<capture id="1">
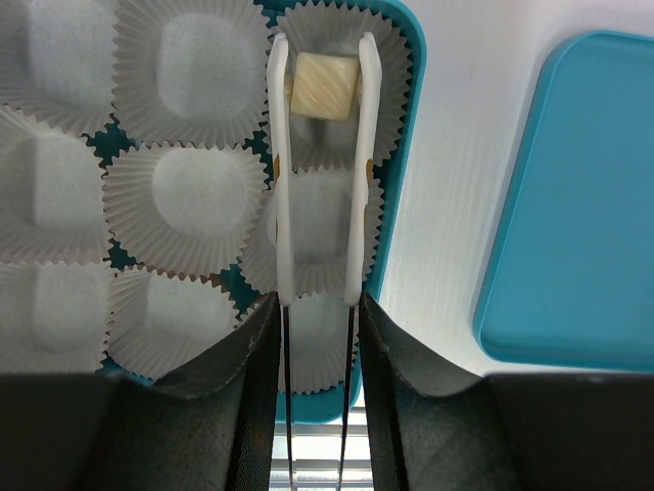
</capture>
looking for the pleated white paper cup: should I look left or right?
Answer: left
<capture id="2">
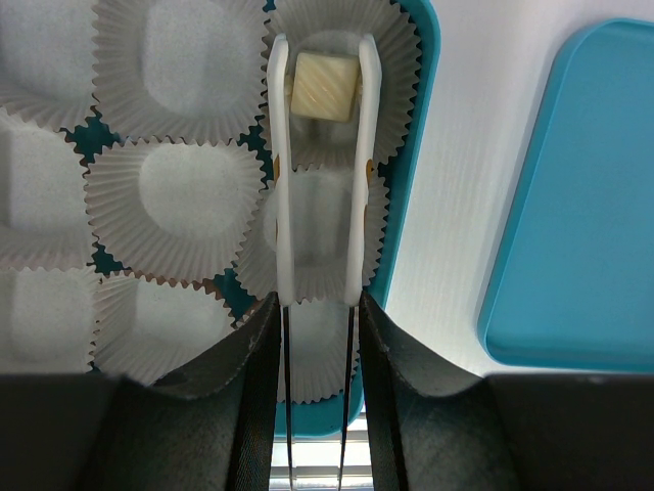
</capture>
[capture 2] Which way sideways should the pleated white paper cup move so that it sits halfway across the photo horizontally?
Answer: right
